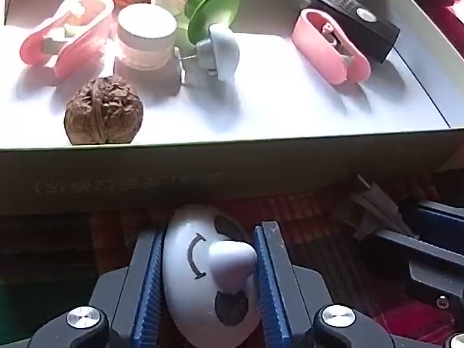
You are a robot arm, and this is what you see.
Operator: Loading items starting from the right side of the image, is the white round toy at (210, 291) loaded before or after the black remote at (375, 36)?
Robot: after
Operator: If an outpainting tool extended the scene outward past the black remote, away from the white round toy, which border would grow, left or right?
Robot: right
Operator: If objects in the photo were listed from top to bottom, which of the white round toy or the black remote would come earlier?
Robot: the black remote
